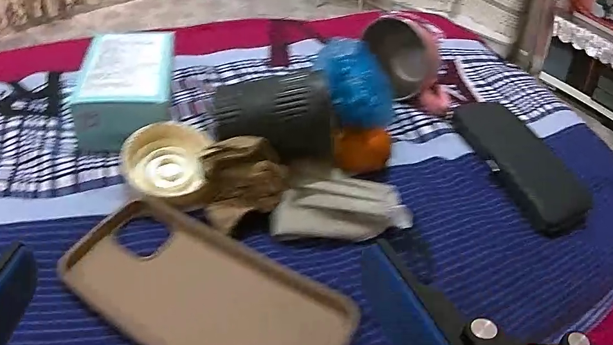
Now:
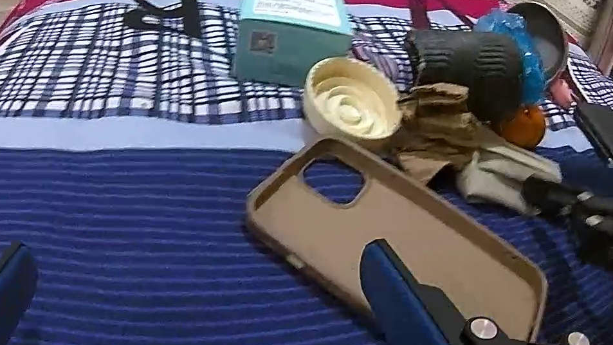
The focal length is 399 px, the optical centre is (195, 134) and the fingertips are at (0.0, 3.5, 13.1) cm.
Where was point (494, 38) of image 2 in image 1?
[302, 79]
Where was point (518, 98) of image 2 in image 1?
[339, 131]
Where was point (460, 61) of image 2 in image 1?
[254, 113]
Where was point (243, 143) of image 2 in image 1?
[70, 212]
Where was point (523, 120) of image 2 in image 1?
[358, 146]
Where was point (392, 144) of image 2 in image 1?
[205, 195]
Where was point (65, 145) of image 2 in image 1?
out of view
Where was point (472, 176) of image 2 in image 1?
[280, 216]
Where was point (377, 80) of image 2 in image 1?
[194, 138]
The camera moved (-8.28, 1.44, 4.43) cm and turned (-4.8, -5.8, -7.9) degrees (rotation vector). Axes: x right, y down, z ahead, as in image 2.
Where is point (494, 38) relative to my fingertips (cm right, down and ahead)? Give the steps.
Same point in image 1: (302, 79)
Lens distortion: too large to triangulate
Depth by eye ≈ 17.7 cm
Right of the camera ≈ 17.2 cm
Down from the camera ≈ -5.6 cm
From the fingertips = (right, down, depth) - fingertips = (17.2, -5.6, 17.7) - (0.0, 3.5, 13.1) = (17.2, -9.1, 4.6) cm
Between the fingers? no
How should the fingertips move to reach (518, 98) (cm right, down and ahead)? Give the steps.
Same point in image 1: (339, 131)
Lens distortion: too large to triangulate
Depth by eye ≈ 17.6 cm
Right of the camera ≈ 18.9 cm
Down from the camera ≈ -2.1 cm
From the fingertips = (right, down, depth) - fingertips = (18.9, -2.1, 17.6) - (0.0, 3.5, 13.1) = (18.9, -5.6, 4.5) cm
Between the fingers? no
